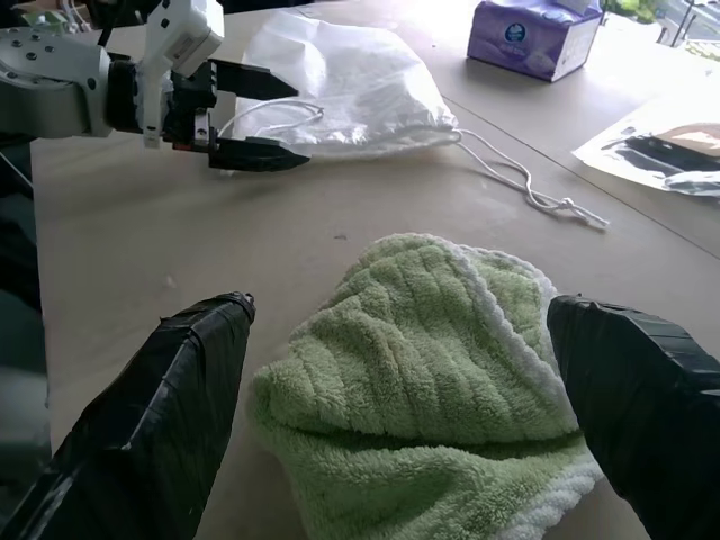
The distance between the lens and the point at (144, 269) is 27.1 centimeters.
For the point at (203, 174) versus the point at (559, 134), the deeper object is the point at (559, 134).
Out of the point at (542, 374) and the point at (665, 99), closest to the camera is the point at (542, 374).
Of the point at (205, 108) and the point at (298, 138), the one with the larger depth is the point at (298, 138).
